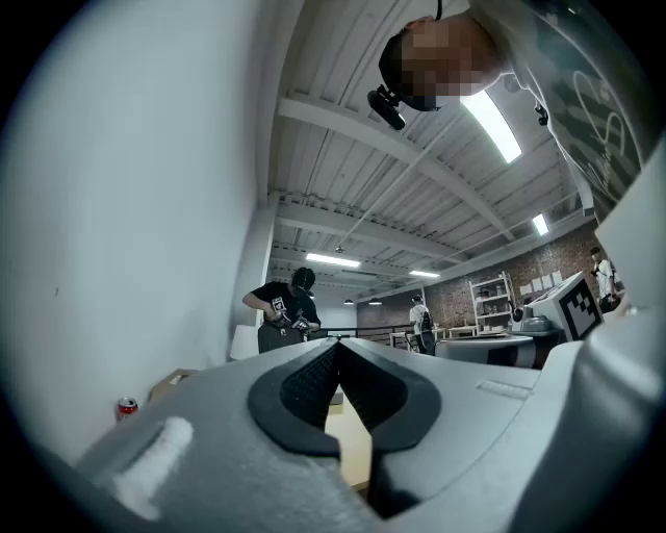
1. From the spot at pixel (465, 285), how far is the spot at pixel (451, 280) (feet)? Use a full sentence.
The distance separating the spot at pixel (465, 285) and the spot at pixel (451, 280) is roughly 1.7 feet.
2. How far apart are the spot at pixel (459, 260) and the spot at pixel (231, 210) in real space, point to point (feet)? Use a full sentence.
In the real scene, the spot at pixel (459, 260) and the spot at pixel (231, 210) are separated by 17.3 feet, point to point.
3. How far is it from the spot at pixel (235, 339) over to the spot at pixel (304, 286) (feet)? Use a full sentence.
The direct distance between the spot at pixel (235, 339) and the spot at pixel (304, 286) works out to 2.0 feet.
4. Estimate the distance between the camera and the spot at pixel (465, 285). Use feet. Use a full sentence.
The camera sees the spot at pixel (465, 285) at a depth of 13.5 feet.
5. Which has the lower depth value, the spot at pixel (451, 280) or the spot at pixel (462, 185)? Use a full sentence.
Comparing how far the spot at pixel (451, 280) and the spot at pixel (462, 185) are from the camera, the nearer is the spot at pixel (462, 185).
6. Is the spot at pixel (459, 260) set back farther from the camera than the spot at pixel (235, 339)?
yes
